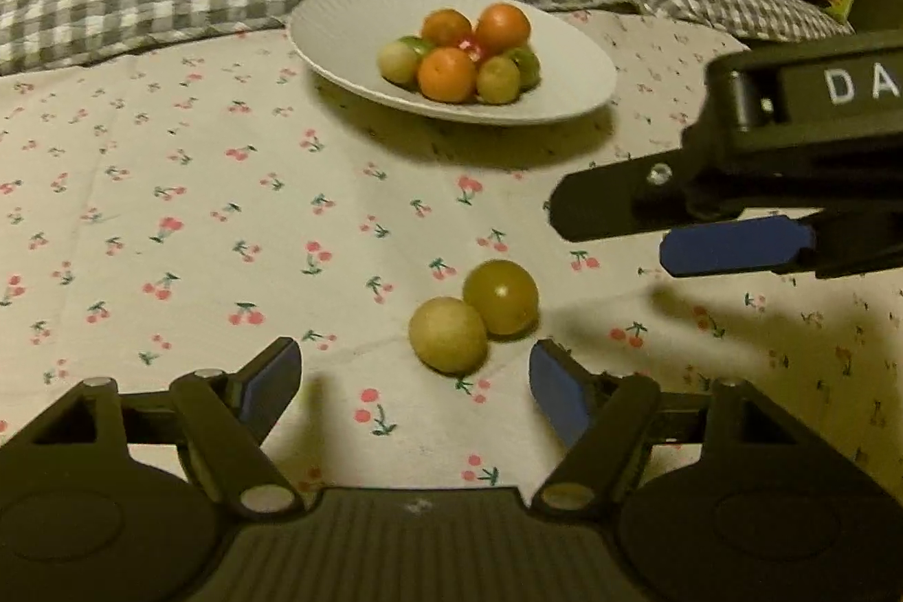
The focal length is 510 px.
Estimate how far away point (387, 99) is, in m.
0.23
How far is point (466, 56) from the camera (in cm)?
28.9
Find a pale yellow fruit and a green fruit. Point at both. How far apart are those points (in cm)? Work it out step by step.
Pale yellow fruit: pixel (449, 337), depth: about 16.7 cm
Green fruit: pixel (498, 288), depth: about 18.2 cm
Gap across the image: about 2.4 cm
Depth gap = 18.2 - 16.7 = 1.5 cm
Distance = sqrt(gap across the image^2 + depth gap^2) = sqrt(2.4^2 + 1.5^2) = 2.8 cm
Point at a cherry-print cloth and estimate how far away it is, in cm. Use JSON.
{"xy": [143, 220], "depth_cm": 22.4}
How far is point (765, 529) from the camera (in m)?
0.04
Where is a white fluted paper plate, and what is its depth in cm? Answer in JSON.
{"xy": [338, 30], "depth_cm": 32.1}
